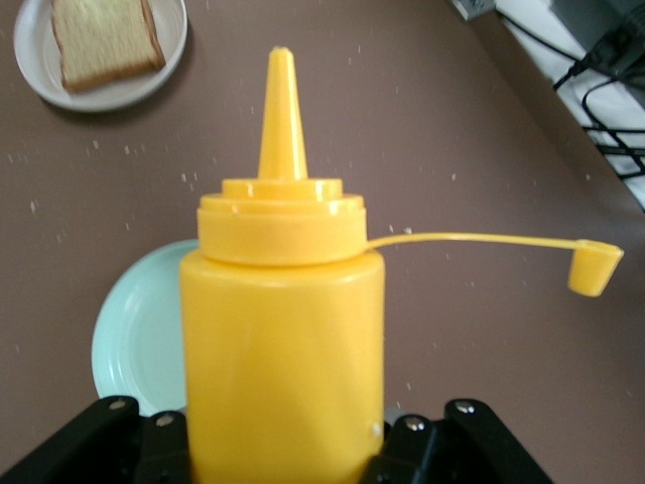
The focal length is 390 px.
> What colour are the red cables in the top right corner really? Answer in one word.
Black
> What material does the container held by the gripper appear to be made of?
It appears to be made of plastic.
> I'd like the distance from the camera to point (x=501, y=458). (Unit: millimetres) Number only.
84
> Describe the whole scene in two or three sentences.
A yellow squeeze bottle with a pointed nozzle is held between black gripper fingers above a brown surface scattered with small pale specks. Behind it are a pale turquoise plate and a white plate with a slice of bread on it. Black cables are visible in the top right corner.
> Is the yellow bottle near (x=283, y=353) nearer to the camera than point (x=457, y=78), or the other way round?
yellow bottle near (x=283, y=353)
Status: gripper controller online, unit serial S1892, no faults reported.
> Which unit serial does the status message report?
The reported unit serial is S1892.
